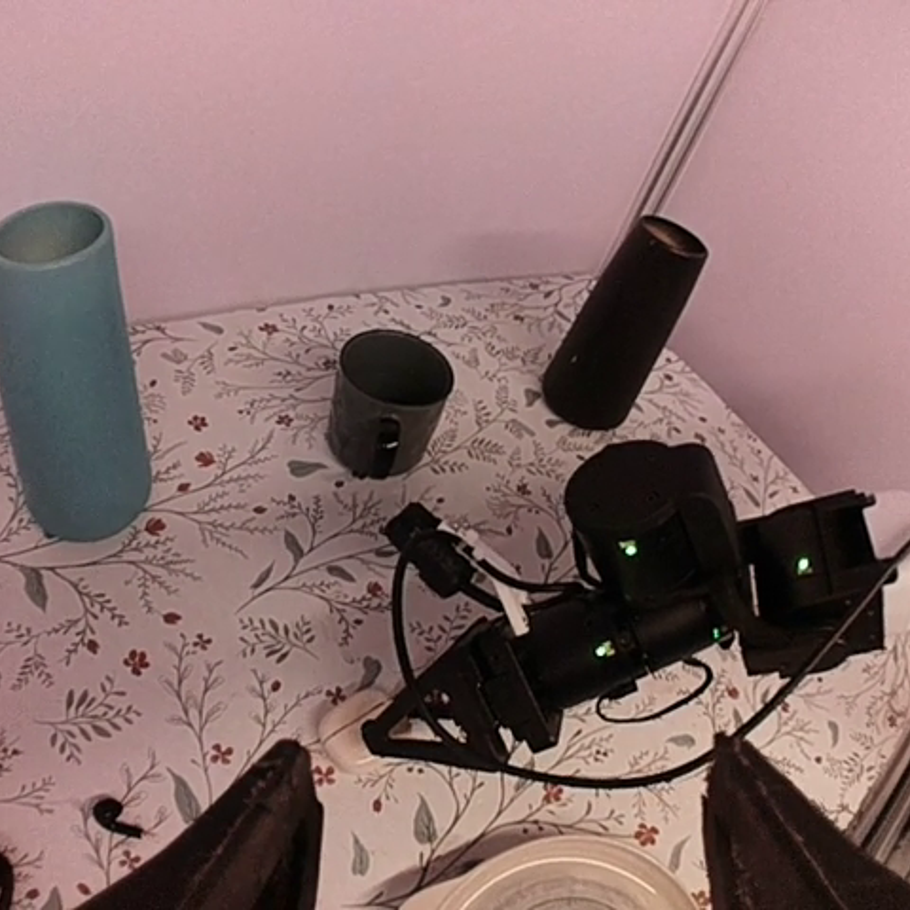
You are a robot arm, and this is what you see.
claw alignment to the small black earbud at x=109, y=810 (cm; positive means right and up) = -21.9, -20.6
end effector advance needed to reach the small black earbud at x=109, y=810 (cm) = 9.3
